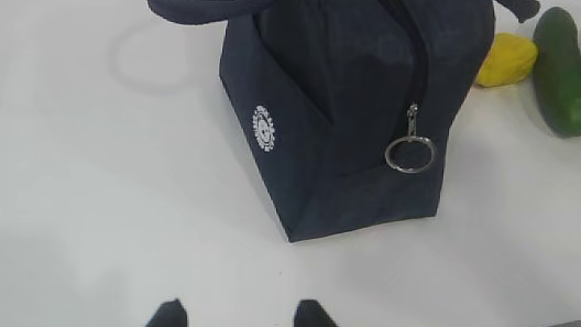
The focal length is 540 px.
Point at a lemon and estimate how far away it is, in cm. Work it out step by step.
Location: (506, 57)
Edge pixels: (498, 86), (520, 36)
Apparent span = √((520 − 498)² + (86 − 36)²) = 55 px
Real span ≈ 5.1 cm
Distance = focal length × real span / apparent span = 540 × 5.1 / 55 = 50.1 cm
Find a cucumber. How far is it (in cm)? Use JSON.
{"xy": [558, 55], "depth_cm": 50.0}
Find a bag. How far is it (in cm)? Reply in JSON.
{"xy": [351, 84], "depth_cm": 29.5}
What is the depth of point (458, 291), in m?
0.383
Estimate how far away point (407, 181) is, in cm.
36.6
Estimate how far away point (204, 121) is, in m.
0.491
